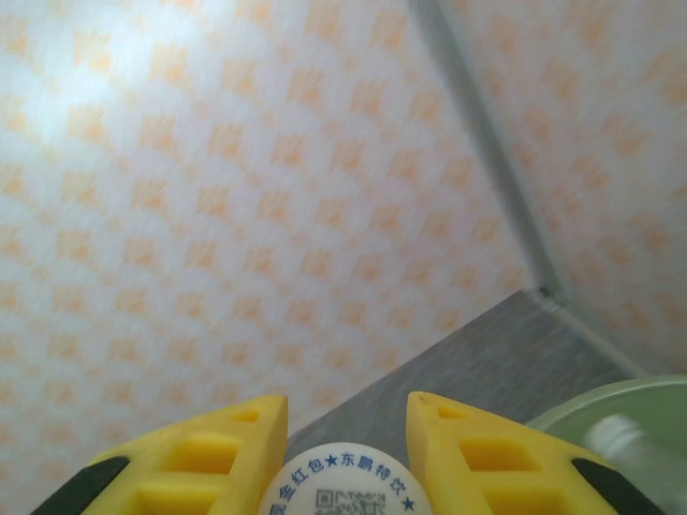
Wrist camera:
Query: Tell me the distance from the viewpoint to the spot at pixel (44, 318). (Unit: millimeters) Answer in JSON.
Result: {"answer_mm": 671}
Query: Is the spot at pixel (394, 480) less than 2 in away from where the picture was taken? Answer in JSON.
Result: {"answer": false}
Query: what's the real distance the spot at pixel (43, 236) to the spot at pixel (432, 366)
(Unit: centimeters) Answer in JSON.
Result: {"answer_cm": 67.6}
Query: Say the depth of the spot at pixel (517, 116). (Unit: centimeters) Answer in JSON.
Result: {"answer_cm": 57.6}
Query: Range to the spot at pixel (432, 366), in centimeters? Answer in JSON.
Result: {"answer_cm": 78.3}
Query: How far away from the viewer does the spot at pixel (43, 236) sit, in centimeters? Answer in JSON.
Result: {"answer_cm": 62.2}
